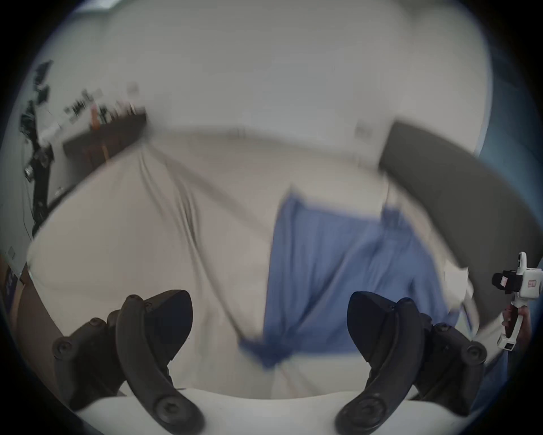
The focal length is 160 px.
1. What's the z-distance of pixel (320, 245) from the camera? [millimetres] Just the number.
425
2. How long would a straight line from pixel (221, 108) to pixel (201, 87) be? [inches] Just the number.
11
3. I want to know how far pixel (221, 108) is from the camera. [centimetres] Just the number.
107
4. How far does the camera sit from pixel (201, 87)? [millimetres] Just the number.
944
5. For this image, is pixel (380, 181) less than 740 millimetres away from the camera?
No.
